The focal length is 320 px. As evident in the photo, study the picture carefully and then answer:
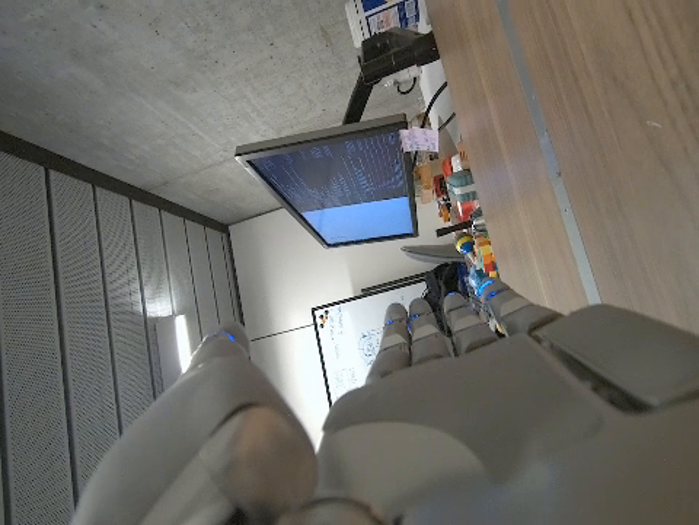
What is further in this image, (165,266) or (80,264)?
(165,266)

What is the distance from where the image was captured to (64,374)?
1332mm

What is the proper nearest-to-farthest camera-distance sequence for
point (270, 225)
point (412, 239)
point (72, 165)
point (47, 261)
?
point (47, 261) → point (72, 165) → point (412, 239) → point (270, 225)

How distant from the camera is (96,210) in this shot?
1.644 meters

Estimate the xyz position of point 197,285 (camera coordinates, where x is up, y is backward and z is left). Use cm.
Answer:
(-14.1, -214.6, 98.6)

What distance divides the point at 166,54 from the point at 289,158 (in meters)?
0.814

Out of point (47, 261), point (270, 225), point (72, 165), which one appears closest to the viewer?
point (47, 261)

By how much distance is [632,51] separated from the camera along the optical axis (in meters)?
0.146

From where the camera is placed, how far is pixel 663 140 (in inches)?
5.45

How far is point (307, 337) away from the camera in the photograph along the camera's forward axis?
7.676 ft

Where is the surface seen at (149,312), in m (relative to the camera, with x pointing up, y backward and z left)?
(-0.251, -1.762, 1.064)

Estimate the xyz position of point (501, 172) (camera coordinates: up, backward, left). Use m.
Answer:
(0.092, -0.360, -0.172)

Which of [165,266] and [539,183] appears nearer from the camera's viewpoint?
[539,183]

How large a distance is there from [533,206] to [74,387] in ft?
5.731

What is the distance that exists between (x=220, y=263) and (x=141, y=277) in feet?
2.218

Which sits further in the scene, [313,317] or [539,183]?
[313,317]

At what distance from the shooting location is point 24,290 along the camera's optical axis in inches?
50.51

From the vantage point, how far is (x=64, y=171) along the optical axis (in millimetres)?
1551

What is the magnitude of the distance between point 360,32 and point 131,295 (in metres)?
1.557

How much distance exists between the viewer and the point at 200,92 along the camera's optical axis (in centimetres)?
135.9

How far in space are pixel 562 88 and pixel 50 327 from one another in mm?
1771

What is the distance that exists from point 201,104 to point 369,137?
1.078m

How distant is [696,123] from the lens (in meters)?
0.121
